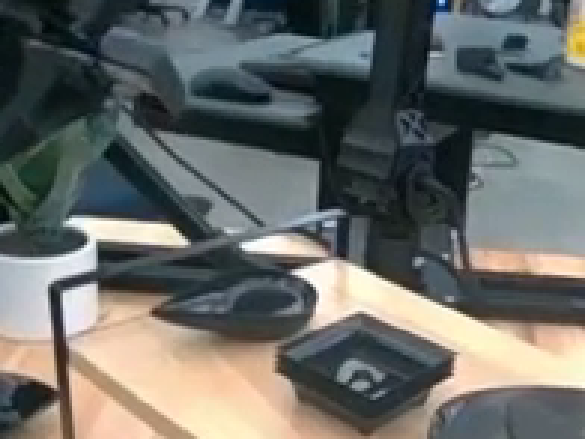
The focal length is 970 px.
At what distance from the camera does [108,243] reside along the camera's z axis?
38.07 inches

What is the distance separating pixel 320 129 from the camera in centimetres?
130.8

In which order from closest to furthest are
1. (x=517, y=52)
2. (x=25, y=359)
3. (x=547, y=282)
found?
(x=25, y=359)
(x=547, y=282)
(x=517, y=52)

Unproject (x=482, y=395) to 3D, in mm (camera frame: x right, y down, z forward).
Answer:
(89, 82, 441)

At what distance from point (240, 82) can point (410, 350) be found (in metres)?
0.958

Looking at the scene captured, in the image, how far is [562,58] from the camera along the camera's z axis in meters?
1.321

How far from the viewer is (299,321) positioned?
0.521 m

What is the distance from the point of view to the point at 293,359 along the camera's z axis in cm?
45.5

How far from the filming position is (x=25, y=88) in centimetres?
56.7

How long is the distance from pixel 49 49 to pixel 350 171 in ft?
1.219

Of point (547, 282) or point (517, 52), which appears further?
point (517, 52)

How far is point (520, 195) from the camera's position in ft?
11.732

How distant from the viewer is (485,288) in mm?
937

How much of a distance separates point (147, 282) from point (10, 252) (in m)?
0.139

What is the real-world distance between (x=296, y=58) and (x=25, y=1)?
855 millimetres

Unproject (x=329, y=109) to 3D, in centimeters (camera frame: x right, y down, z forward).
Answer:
(5.5, -14.8, 133.1)

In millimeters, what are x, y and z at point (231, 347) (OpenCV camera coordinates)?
(-30, 66, 499)

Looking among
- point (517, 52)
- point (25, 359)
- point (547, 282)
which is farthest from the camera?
point (517, 52)

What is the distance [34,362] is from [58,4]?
323mm

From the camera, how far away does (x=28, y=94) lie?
0.570 metres

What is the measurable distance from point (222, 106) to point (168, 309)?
84.7 centimetres

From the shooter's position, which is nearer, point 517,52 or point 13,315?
point 13,315
